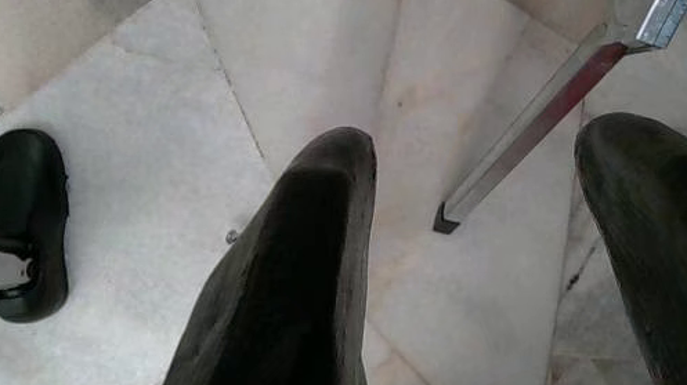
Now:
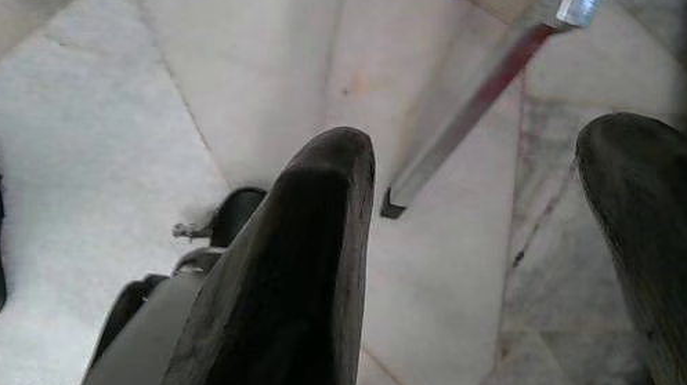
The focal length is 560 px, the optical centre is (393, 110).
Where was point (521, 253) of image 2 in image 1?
[576, 276]
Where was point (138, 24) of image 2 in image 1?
[200, 32]
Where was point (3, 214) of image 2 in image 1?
[68, 213]
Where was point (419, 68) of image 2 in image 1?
[475, 82]
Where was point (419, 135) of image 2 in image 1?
[473, 151]
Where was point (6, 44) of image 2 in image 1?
[76, 49]
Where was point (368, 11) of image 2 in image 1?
[425, 23]
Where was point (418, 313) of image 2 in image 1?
[466, 333]
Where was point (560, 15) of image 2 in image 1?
[641, 35]
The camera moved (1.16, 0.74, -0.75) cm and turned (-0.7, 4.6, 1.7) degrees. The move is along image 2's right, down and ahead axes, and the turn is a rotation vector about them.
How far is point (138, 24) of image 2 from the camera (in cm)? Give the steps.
Same point in image 1: (200, 32)
Lens distortion: small
Corrected for the turn = (200, 32) rotated by (0.7, -4.6, -1.7) degrees = (145, 29)
Shift in x = 145 - 138 = 7 px, too small to triangulate
Estimated depth ≈ 59.5 cm
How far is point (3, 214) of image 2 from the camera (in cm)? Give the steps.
Same point in image 1: (68, 213)
Lens distortion: small
Corrected for the turn = (68, 213) rotated by (0.7, -4.6, -1.7) degrees = (9, 222)
Shift in y = 222 - 214 = 8 px, too small to triangulate
Estimated depth ≈ 57.4 cm
